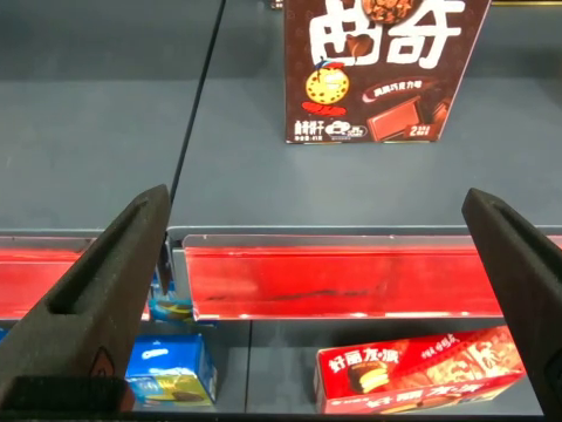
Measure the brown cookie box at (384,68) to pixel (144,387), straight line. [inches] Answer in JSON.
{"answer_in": 17.1}
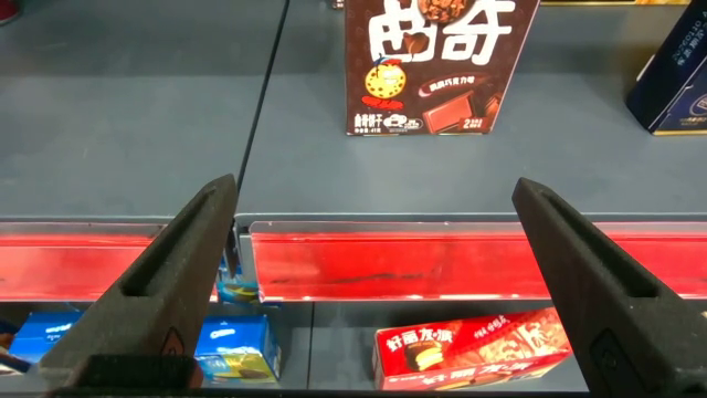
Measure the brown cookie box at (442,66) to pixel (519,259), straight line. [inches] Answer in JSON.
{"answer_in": 4.2}
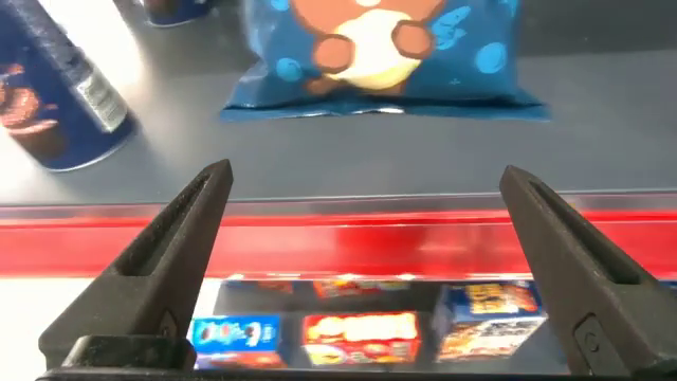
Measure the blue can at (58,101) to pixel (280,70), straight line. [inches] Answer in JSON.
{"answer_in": 5.0}
